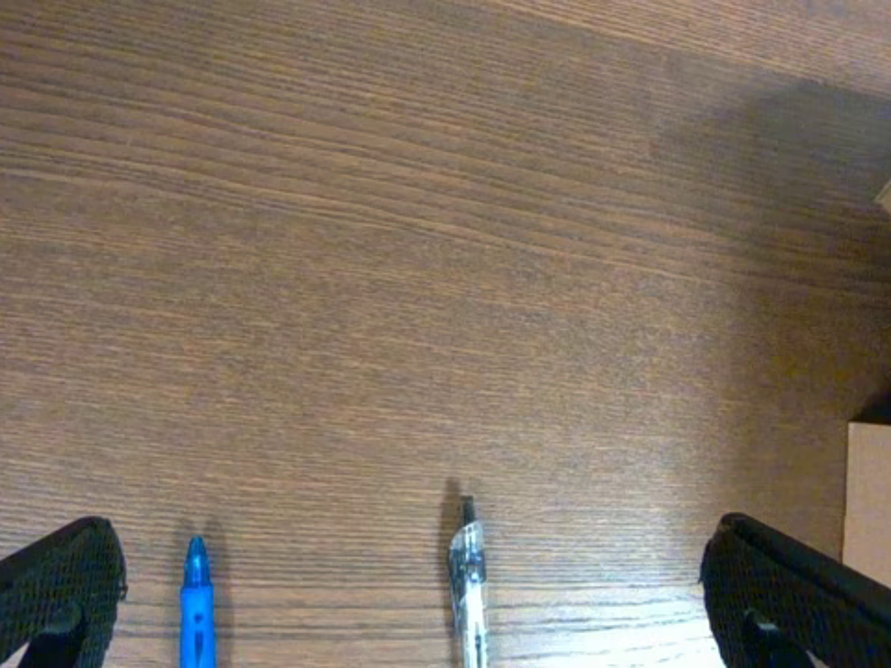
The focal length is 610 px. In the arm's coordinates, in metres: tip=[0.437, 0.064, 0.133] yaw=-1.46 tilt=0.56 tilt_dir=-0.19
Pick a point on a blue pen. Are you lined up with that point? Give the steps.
Blue pen: pixel (195, 581)
Going straight down, the gripper lands at: (354, 447)
Error right in the picture ≈ -0.056 m
Error up in the picture ≈ -0.046 m
Picture right, in the arm's axes = (cos(yaw), sin(yaw)) = (cos(-1.46), sin(-1.46)) = (0.111, -0.994)
Picture up, in the arm's axes = (-sin(yaw), cos(yaw)) = (0.994, 0.111)
Move = error right × picture right + error up × picture up = -0.056 × (0.111, -0.994) + (-0.046) × (0.994, 0.111) = (-0.052, 0.051) m
Goal = tip + move = (0.437, 0.064) + (-0.052, 0.051) = (0.385, 0.115) m
Distance to move = √((-0.052)² + 0.051²) = 0.073 m
Lined up (within 0.02 m)? 0.073 ≥ 0.02, so no
